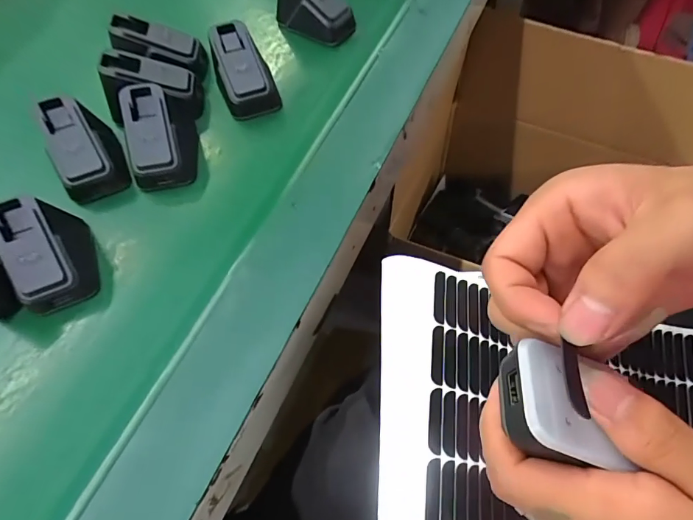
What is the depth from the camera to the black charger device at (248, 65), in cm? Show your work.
Opposite edges: (221, 23), (259, 116)
Physical span across the line of sight ≈ 8.2 cm
Span in the image = √((259 − 221)² + (116 − 23)²) = 100 px
Focal length ≈ 410 px
Depth = focal length × physical span / span in the image = 410 × 8.2 / 100 = 33.6 cm
